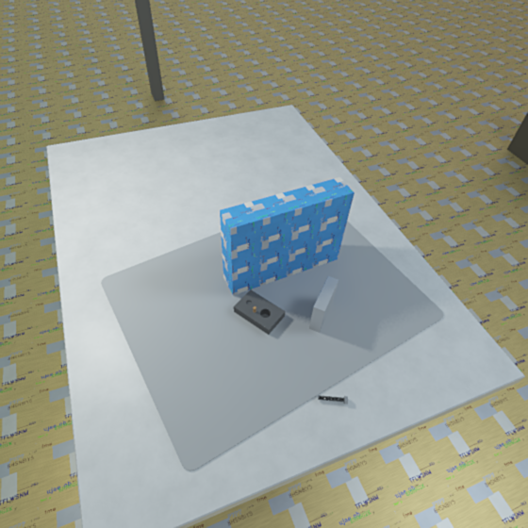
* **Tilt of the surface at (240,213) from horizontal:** 0 deg
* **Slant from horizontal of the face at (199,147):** 0 deg
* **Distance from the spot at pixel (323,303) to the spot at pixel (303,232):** 14 centimetres
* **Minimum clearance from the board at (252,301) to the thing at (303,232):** 1 centimetre
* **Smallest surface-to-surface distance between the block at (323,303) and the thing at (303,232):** 8 centimetres
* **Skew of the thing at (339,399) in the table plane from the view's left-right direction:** 4 deg
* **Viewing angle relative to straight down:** 41 deg
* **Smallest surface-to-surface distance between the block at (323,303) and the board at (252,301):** 5 centimetres
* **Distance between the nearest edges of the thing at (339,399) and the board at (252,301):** 14 centimetres
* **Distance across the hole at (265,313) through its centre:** 2 centimetres
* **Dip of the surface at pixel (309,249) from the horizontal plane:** 90 deg
